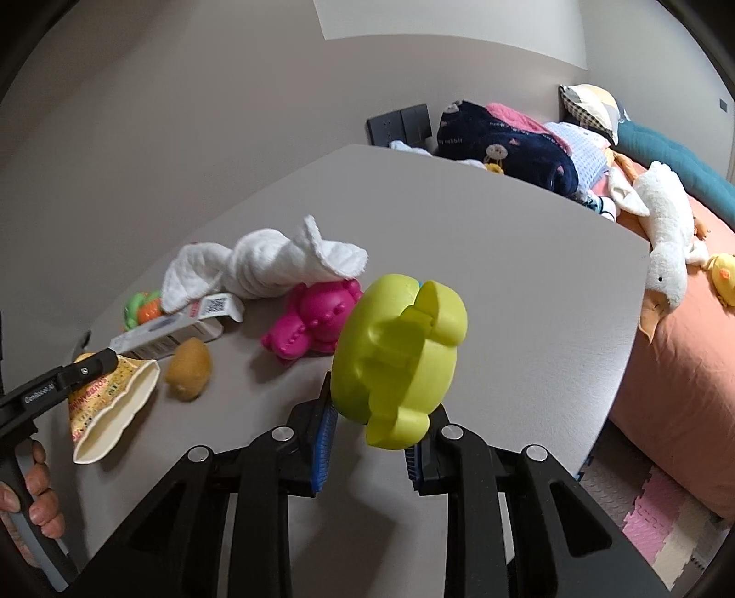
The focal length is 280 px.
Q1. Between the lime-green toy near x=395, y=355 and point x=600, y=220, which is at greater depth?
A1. point x=600, y=220

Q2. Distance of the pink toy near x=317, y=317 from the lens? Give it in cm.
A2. 15.4

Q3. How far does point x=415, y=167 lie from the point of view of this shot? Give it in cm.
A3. 33.2

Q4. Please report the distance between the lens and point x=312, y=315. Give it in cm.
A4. 15.5

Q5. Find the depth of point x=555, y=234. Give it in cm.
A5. 20.4

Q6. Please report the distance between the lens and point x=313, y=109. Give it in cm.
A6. 37.5

